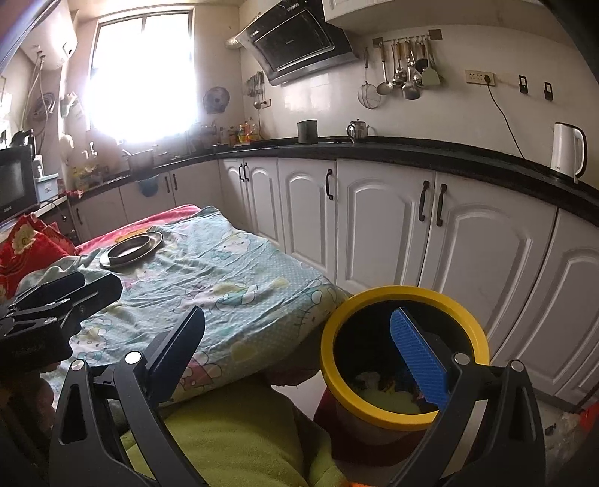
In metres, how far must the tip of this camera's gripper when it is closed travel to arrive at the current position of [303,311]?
0.195

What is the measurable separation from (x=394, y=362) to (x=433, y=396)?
46.6 cm

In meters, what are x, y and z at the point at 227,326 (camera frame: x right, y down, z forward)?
(-0.094, 0.108, 0.286)

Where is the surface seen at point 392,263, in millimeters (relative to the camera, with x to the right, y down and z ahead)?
(349, 65, 796)

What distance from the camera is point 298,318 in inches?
12.12

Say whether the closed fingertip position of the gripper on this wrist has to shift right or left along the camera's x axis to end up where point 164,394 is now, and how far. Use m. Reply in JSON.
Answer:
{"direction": "left", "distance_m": 0.053}

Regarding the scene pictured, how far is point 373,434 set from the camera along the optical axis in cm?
28.3

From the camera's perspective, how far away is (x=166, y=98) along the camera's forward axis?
5.377 ft

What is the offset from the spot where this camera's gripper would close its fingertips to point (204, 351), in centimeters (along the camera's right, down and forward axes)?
(-11.4, 9.2, 11.4)

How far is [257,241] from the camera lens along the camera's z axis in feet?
1.663

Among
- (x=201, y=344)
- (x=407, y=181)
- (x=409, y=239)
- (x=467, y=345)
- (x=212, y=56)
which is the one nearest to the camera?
(x=201, y=344)

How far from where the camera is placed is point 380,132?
1.188 metres

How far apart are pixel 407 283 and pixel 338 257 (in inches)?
13.68

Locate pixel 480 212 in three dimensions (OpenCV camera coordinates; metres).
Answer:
(0.502, -0.093, 0.481)

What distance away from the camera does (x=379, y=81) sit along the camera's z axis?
1.027 metres

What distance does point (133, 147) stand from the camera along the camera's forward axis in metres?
1.607

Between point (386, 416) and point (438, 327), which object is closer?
point (386, 416)

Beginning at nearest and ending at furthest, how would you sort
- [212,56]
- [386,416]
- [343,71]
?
1. [386,416]
2. [343,71]
3. [212,56]

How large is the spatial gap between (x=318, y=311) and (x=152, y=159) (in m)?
1.792

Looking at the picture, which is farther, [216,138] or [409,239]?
[216,138]

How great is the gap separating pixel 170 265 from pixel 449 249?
754mm

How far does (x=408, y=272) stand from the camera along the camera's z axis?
0.752 m

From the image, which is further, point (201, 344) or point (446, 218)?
point (446, 218)

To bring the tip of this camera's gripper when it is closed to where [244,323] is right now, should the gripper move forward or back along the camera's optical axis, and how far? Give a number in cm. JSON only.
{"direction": "forward", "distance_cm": 15.7}

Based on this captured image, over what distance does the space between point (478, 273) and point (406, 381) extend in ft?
1.298

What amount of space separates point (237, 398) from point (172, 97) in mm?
2492

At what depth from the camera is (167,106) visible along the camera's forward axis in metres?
1.684
